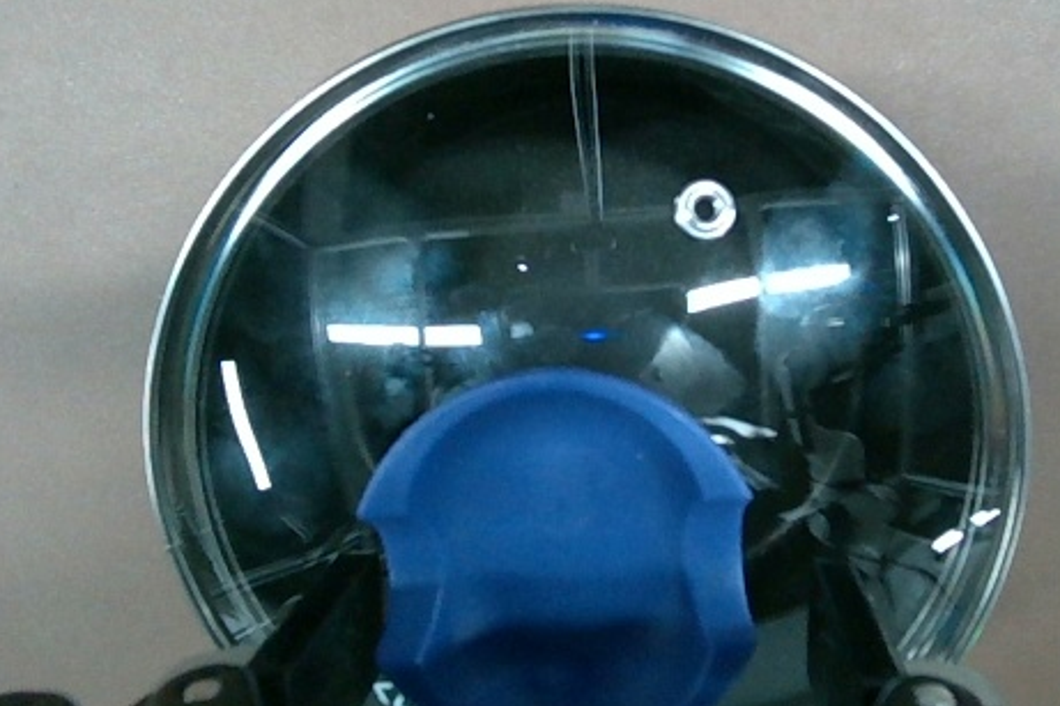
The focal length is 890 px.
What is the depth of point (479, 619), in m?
0.13
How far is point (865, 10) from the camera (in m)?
0.24
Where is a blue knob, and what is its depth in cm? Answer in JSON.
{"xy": [564, 555], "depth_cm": 13.2}
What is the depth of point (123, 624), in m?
0.27
